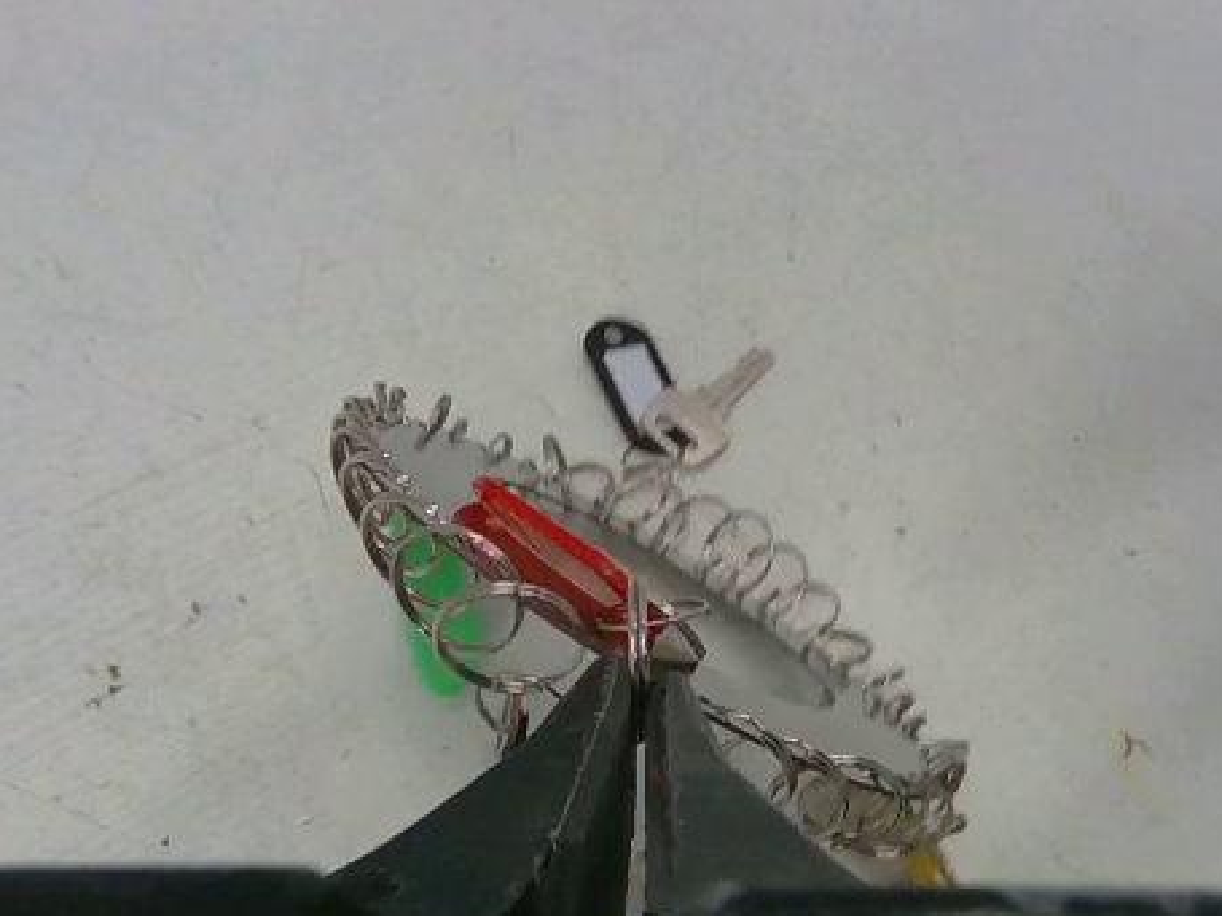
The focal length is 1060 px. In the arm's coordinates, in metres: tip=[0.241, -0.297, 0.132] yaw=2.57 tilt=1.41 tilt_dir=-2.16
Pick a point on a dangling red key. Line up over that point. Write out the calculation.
Dangling red key: pixel (551, 557)
Where the gripper would land: (580, 879)
Error right in the image ≈ -0.014 m
Error up in the image ≈ 0.022 m
Image right, in the arm's axes = (cos(yaw), sin(yaw)) = (cos(2.57), sin(2.57)) = (-0.841, 0.541)
Image up, in the arm's axes = (-sin(yaw), cos(yaw)) = (-0.541, -0.841)
Move = error right × image right + error up × image up = -0.014 × (-0.841, 0.541) + 0.022 × (-0.541, -0.841) = (0.000, -0.026) m
Goal = tip + move = (0.241, -0.297) + (0.000, -0.026) = (0.241, -0.323) m
Distance to move = √(0.000² + (-0.026)²) = 0.026 m
Lined up already (within 0.02 m)? 0.026 ≥ 0.02, so no
